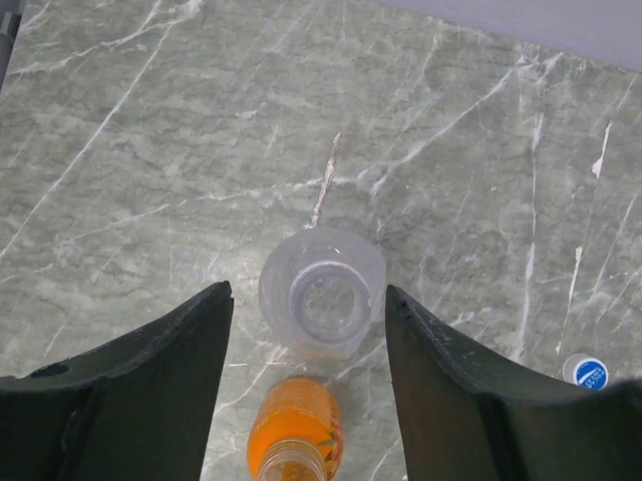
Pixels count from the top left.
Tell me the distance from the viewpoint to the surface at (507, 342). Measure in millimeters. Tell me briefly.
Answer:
In camera coordinates, the surface at (507, 342) has a depth of 358 millimeters.
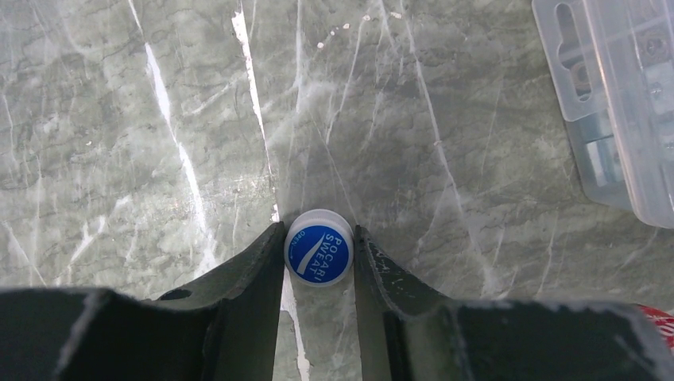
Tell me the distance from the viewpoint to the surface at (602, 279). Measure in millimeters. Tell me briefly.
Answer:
In camera coordinates, the surface at (602, 279) has a depth of 156 millimeters.
